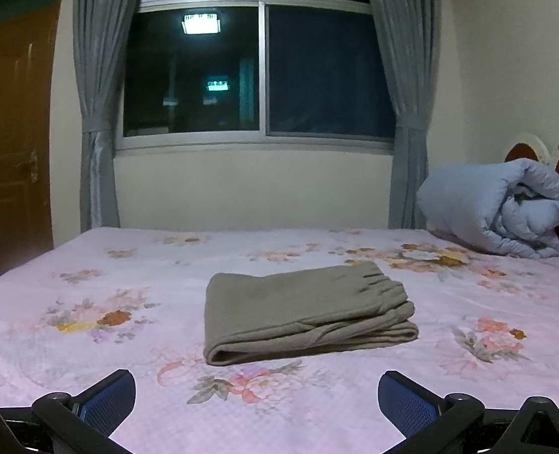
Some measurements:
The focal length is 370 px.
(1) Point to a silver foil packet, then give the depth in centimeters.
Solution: Not in the image
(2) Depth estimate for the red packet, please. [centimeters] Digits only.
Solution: Red packet not visible
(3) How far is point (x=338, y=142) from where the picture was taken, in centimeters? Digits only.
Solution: 204
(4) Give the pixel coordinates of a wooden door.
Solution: (x=5, y=139)
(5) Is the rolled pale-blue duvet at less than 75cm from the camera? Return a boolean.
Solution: False
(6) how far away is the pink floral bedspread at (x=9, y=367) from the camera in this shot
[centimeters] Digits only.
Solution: 34
